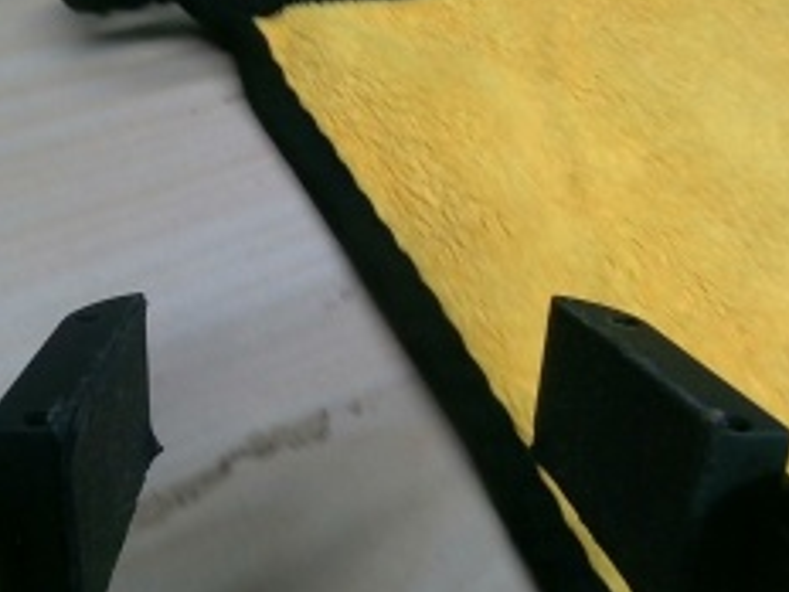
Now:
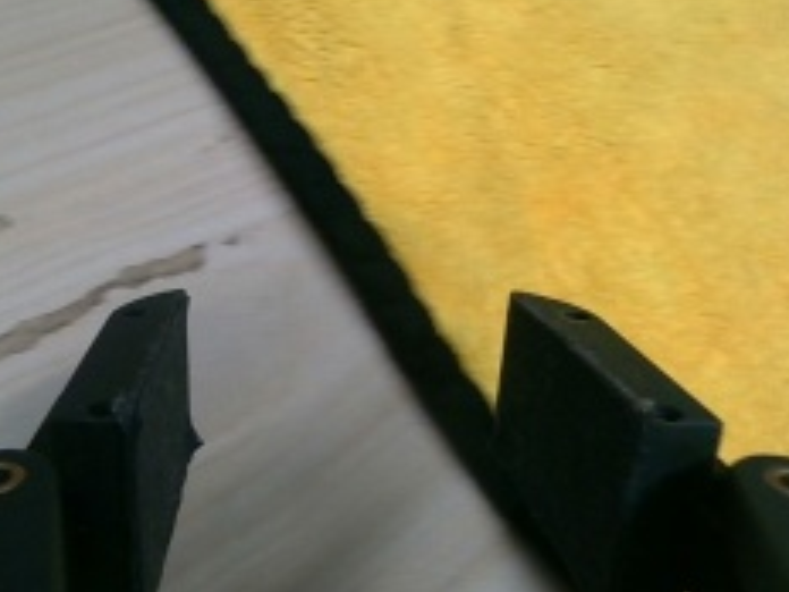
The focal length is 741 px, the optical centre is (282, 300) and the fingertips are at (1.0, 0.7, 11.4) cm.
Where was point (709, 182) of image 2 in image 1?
out of view
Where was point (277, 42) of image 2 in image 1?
[399, 194]
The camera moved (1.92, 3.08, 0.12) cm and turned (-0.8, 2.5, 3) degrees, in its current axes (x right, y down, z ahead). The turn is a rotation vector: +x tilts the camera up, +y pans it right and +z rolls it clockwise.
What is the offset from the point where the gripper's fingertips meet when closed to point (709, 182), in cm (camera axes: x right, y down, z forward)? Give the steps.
In image 1: out of view, so can't triangulate
Depth by eye ~ 16.9 cm
Right of the camera = (x - centre x) * depth / focal length = (709 - 282) * 16.9 / 741 = 9.7 cm
Down from the camera = (y - centre y) * depth / focal length = (182 - 300) * 16.9 / 741 = -2.7 cm
From the fingertips = (right, down, depth) - fingertips = (9.7, -2.7, 16.9) - (1.0, 0.7, 11.4) = (8.7, -3.4, 5.5) cm
Is that point where the fingertips would close? no
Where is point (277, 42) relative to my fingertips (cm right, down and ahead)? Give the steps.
In image 1: (399, 194)
Lens distortion: small
Without the rotation = (399, 194) rotated by (0.8, -2.5, -3) degrees = (360, 179)
Parallax in y = 179 - 42 = 137 px
Pixels from centre = 179 - 300 = -121 px
Depth = (focal length * move down - pixels from centre * move ahead) / parallax = (741 * 3.08 - (-121) * 0.12) / 137 = (2282.28 - (-14.52)) / 137 = 2296.8 / 137 = 16.8 cm
Right of the camera = (x - centre x) * depth / focal length = (277 - 282) * 16.8 / 741 = -0.1 cm
Down from the camera = (y - centre y) * depth / focal length = (42 - 300) * 16.8 / 741 = -5.8 cm
From the fingertips = (right, down, depth) - fingertips = (-0.1, -5.8, 16.8) - (1.0, 0.7, 11.4) = (-1.1, -6.5, 5.4) cm
Is that point where the fingertips would close? no
